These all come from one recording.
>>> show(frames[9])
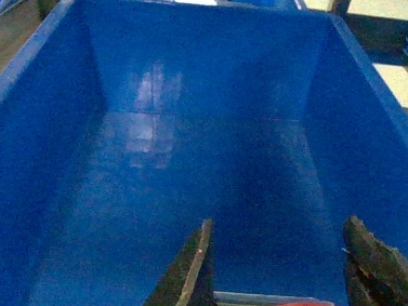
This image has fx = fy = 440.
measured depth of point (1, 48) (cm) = 82.6
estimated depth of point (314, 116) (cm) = 59.2
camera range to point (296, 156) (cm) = 58.9
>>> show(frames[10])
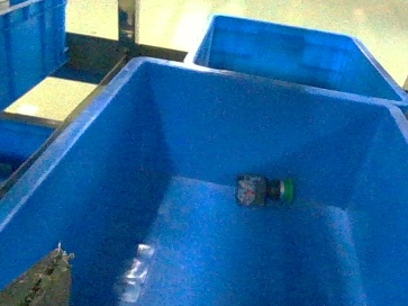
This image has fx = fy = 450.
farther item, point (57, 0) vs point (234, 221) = point (57, 0)
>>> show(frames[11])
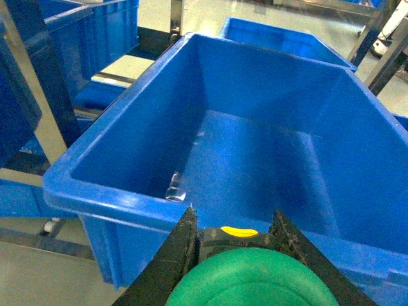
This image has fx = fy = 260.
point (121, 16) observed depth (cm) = 77.9
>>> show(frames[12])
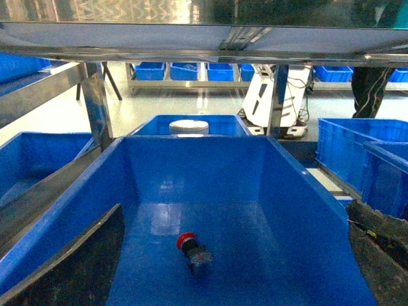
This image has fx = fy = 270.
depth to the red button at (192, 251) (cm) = 44.1
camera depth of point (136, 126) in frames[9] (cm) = 62.4
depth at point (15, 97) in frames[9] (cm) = 37.7
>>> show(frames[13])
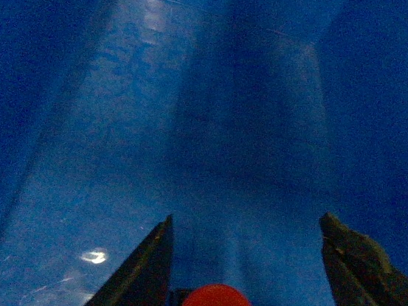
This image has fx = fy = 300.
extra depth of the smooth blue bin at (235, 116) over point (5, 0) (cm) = 14.4
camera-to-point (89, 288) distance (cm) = 22.6
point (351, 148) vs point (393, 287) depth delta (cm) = 25.3
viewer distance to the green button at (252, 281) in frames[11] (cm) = 6.3
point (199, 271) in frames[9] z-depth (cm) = 7.8
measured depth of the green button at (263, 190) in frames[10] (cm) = 62.3
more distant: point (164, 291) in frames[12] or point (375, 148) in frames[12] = point (375, 148) in frames[12]
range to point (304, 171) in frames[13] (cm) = 32.8
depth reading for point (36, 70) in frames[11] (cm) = 25.5
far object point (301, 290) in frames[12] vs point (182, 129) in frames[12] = point (182, 129) in frames[12]
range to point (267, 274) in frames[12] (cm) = 43.7
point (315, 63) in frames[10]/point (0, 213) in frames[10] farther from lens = point (315, 63) in frames[10]
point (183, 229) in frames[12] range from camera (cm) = 55.5
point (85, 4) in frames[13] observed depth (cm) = 33.1
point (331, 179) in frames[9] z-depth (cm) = 50.7
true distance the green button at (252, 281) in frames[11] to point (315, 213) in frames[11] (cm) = 41.0
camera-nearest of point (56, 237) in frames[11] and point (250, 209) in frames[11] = point (250, 209) in frames[11]
